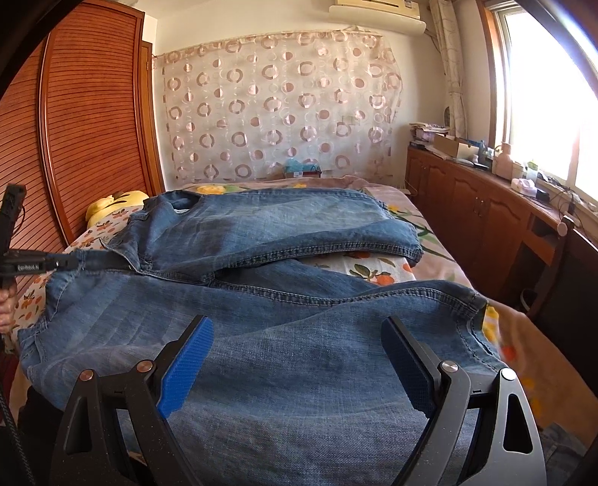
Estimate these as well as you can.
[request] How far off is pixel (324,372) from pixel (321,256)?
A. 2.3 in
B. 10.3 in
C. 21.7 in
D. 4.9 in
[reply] D
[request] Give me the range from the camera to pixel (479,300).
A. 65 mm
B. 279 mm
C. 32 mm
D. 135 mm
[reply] D
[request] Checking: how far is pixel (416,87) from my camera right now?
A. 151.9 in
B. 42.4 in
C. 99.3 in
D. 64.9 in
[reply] D
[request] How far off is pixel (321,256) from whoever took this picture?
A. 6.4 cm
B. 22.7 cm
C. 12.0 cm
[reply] B
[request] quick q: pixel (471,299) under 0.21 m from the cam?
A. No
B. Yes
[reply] B
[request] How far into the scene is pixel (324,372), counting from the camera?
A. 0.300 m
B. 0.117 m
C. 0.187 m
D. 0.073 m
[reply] B
